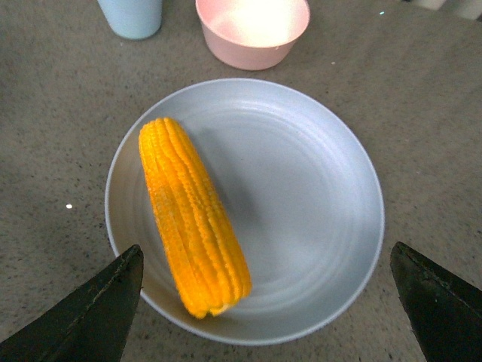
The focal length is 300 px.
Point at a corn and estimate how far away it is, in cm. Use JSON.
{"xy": [208, 267], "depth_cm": 19.4}
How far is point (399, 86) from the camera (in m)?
0.35
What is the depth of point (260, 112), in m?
0.29
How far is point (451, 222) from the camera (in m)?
0.29
